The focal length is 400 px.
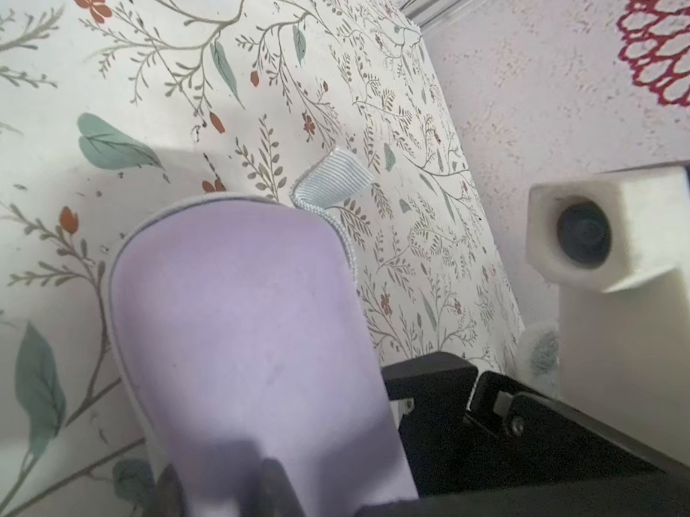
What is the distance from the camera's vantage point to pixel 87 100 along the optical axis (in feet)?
0.341

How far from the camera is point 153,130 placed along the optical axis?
0.404 ft

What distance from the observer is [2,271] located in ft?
0.246

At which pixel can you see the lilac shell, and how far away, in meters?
(243, 335), 0.091 meters

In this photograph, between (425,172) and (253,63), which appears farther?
(425,172)

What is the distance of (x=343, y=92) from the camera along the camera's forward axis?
272mm

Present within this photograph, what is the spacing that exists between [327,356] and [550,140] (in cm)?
57.1

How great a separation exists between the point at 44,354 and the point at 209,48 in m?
0.135

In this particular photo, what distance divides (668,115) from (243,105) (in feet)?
1.756

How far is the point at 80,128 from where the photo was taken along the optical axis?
100 millimetres

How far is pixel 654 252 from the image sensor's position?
131 millimetres

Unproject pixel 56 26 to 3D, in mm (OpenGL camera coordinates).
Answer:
(-85, 66, -101)

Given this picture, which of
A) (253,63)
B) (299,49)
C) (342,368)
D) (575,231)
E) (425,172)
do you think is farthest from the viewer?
(425,172)

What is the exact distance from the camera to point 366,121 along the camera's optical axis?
0.293 metres

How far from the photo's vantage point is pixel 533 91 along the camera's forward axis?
1.956ft

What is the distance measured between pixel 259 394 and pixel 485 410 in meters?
0.103

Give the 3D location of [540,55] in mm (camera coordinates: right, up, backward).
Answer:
(229, 237, -587)

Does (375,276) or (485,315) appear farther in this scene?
(485,315)
